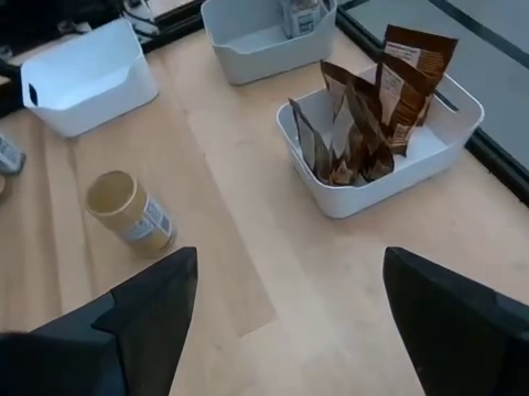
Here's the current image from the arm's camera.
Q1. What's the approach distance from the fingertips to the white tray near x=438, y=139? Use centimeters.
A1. Approx. 35.0 cm.

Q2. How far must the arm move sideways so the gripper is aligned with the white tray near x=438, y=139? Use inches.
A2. 8.5 in right.

